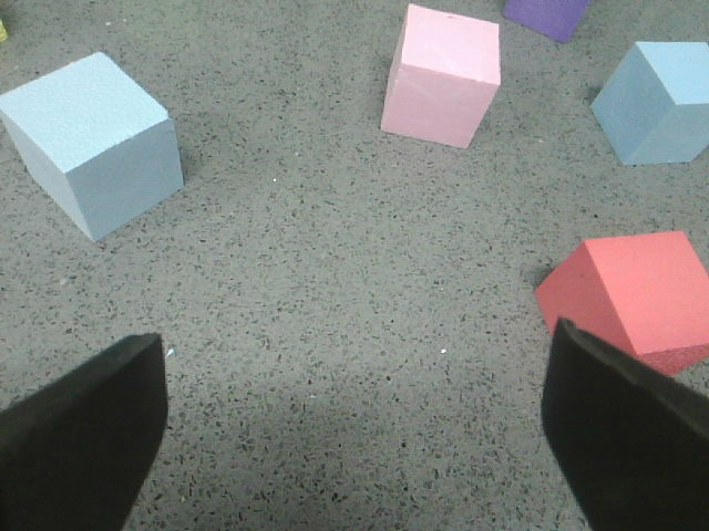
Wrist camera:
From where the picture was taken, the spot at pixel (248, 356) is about 28 centimeters away.
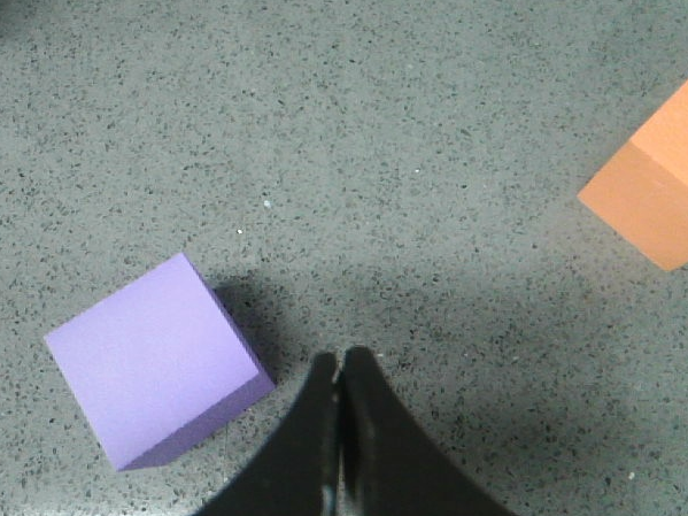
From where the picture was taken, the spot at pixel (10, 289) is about 29 centimeters away.
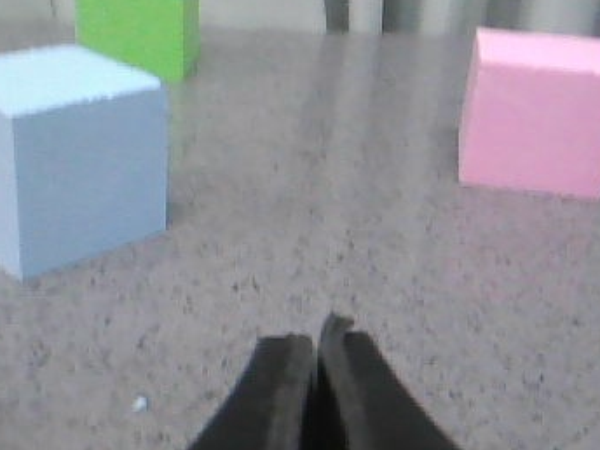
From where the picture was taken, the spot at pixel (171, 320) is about 27 centimeters away.
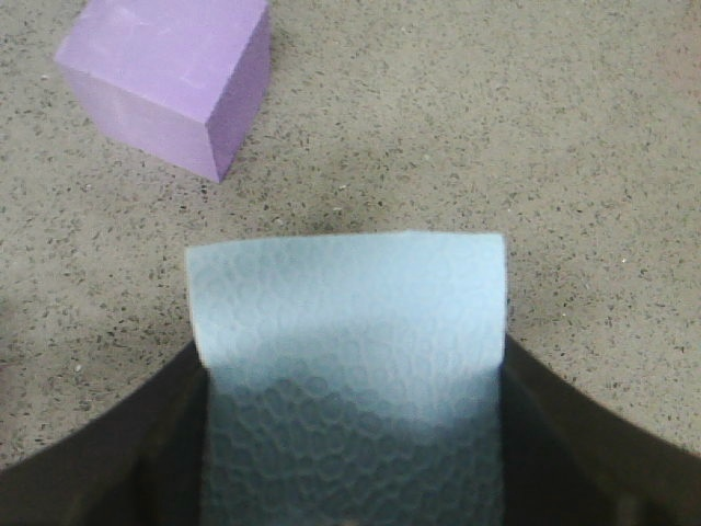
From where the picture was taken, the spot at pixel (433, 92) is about 28 centimeters away.
